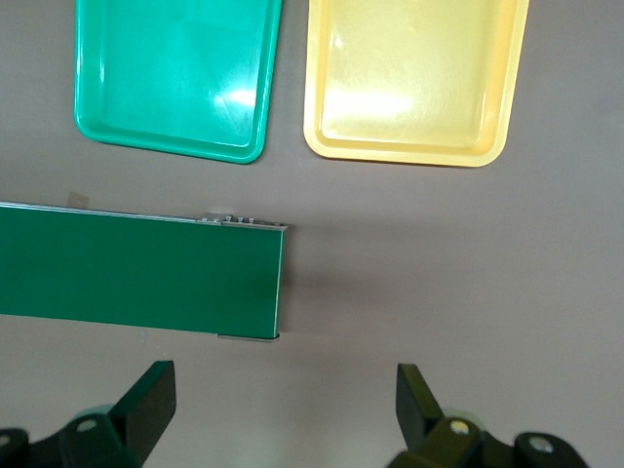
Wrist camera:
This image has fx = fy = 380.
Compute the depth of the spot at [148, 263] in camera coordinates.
0.486 m

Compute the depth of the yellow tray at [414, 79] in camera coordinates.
0.498 m

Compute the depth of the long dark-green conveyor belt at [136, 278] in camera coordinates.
0.490 m

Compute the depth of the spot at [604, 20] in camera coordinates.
0.478 m

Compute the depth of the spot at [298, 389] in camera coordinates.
0.600 m

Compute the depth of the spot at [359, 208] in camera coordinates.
0.536 m

